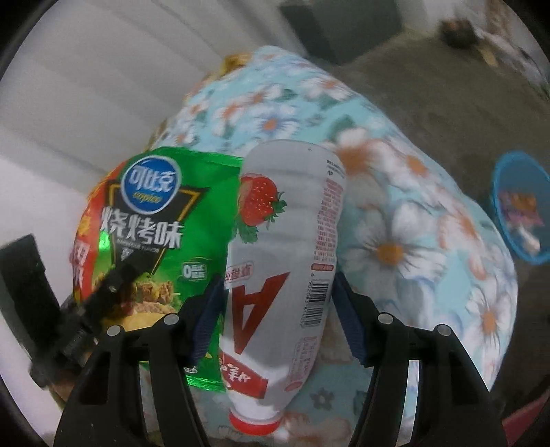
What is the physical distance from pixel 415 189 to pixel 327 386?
144 mm

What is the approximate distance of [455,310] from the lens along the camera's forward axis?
8.7cm

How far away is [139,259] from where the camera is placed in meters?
0.118

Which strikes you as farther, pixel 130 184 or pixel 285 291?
pixel 130 184

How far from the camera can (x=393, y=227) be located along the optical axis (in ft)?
0.398

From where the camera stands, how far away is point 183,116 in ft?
1.109

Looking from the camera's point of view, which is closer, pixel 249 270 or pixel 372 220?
pixel 249 270

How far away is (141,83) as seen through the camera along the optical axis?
2.207ft

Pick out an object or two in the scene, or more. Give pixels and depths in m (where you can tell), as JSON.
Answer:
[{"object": "blue bin", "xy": [519, 210]}, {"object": "strawberry drink bottle", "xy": [285, 248], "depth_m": 0.099}]

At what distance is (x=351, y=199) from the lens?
14.1 cm

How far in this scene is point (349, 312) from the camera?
87 mm

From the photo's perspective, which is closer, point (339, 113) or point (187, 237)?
point (187, 237)

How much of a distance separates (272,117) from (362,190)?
12.8 centimetres

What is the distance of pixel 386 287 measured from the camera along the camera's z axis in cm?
11.5

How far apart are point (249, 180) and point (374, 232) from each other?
8.3 cm

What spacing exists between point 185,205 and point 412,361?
0.179 metres

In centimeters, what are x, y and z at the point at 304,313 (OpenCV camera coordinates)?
(1.2, 4.3, 10.0)

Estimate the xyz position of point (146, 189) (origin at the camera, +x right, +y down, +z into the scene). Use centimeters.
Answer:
(-9.5, -2.5, 12.7)
